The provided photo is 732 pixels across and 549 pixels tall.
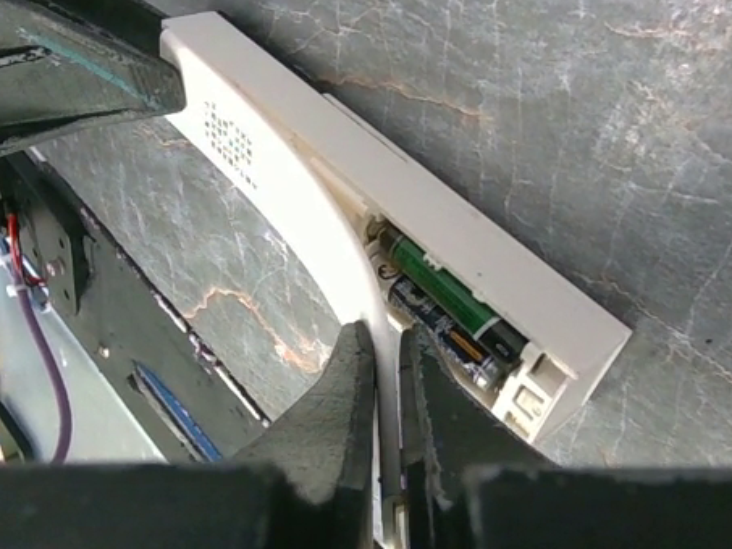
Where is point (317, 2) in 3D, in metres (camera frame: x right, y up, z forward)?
(-0.012, 0.071, 0.181)

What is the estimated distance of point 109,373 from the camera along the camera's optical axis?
42.1 cm

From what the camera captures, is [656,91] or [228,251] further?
[228,251]

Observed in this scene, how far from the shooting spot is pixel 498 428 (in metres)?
0.09

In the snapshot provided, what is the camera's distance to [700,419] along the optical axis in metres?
0.14

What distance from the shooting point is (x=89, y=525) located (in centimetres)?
3.4

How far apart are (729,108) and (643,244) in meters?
0.03

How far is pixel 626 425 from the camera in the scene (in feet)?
0.51

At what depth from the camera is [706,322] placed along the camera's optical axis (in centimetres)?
13.2

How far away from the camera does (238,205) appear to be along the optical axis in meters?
0.25

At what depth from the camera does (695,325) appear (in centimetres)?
13.4

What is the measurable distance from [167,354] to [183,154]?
0.12 m

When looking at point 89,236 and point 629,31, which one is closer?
point 629,31

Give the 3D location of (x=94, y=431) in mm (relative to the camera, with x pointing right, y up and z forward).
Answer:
(-190, -111, 503)

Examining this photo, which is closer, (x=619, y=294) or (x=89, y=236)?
(x=619, y=294)

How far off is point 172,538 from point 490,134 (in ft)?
0.44

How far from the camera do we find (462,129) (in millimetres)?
160

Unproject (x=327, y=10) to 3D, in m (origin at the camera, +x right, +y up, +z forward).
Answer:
(-0.010, 0.068, 0.179)

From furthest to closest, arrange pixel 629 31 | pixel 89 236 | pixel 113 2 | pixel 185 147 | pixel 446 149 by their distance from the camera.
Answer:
pixel 89 236 > pixel 185 147 > pixel 113 2 > pixel 446 149 > pixel 629 31

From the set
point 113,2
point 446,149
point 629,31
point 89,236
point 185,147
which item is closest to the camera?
point 629,31

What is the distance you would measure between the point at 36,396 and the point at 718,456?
0.60 m

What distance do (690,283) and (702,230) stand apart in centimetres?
1.2
